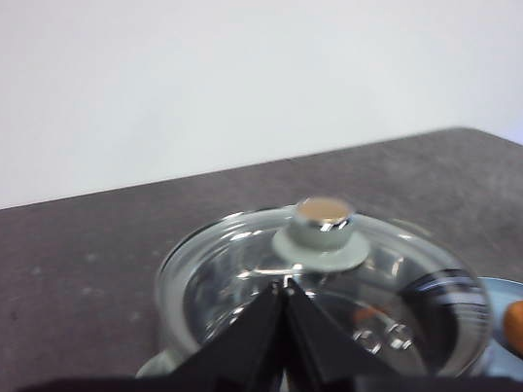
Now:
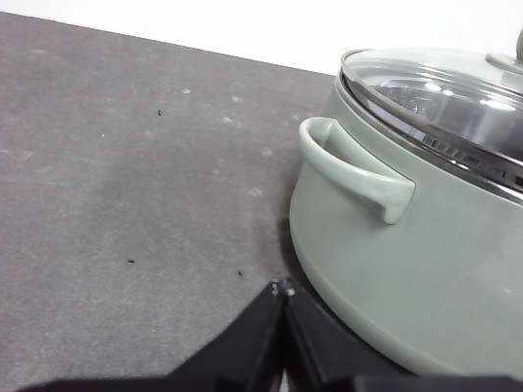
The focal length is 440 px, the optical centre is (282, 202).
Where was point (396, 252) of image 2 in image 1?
out of view
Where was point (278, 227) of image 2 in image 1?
out of view
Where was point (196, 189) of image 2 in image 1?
out of view
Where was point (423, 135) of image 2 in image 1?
hidden
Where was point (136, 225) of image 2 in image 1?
out of view
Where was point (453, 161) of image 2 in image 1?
hidden
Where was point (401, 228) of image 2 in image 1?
out of view
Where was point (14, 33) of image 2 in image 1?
out of view
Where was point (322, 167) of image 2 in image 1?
out of view
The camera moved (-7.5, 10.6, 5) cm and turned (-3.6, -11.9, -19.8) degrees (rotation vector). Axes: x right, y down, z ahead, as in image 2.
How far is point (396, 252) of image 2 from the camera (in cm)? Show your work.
In image 1: out of view, so can't triangulate
Estimated depth ≈ 23.7 cm
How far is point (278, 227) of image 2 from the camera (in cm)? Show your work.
In image 1: out of view, so can't triangulate
Estimated depth ≈ 36.7 cm
